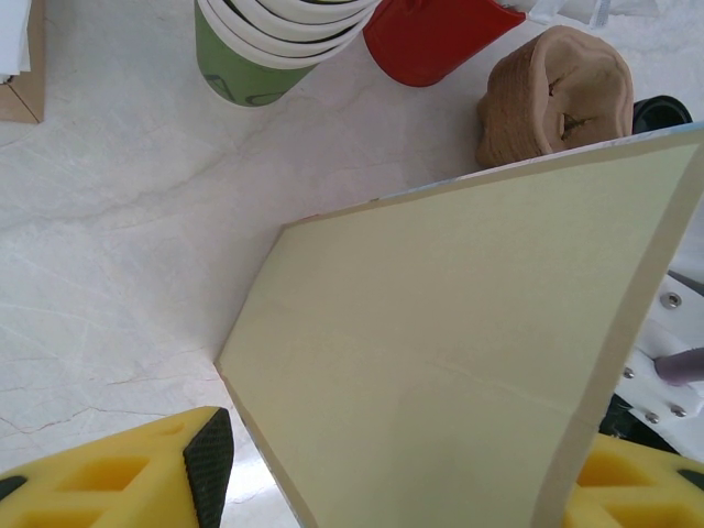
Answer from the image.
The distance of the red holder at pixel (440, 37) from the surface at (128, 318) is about 27.6 centimetres.
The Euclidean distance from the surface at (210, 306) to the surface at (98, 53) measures 17.5 centimetres.
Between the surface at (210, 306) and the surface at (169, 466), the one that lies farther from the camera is the surface at (210, 306).
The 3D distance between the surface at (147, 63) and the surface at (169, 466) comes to 28.8 centimetres.
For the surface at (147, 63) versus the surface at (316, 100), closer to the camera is the surface at (147, 63).
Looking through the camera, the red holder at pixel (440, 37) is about 28.9 centimetres away.
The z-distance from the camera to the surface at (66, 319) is 26.0 centimetres.
